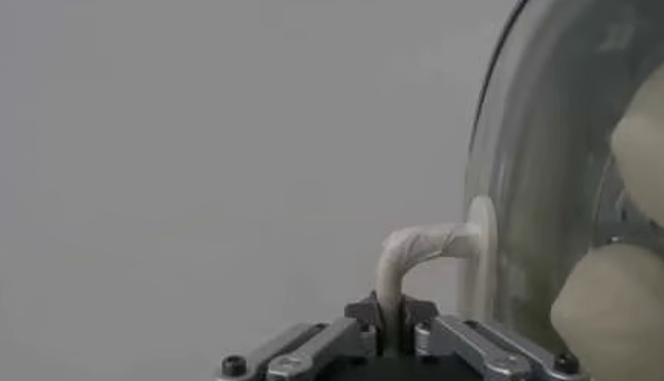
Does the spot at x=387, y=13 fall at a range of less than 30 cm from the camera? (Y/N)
N
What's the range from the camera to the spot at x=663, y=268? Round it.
approximately 23 cm
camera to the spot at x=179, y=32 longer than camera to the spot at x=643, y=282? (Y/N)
Y
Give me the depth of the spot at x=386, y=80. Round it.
approximately 53 cm
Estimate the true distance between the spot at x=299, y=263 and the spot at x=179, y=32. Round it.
approximately 27 cm
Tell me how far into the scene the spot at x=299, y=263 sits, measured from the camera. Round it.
approximately 52 cm
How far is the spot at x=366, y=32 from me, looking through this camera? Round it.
approximately 53 cm
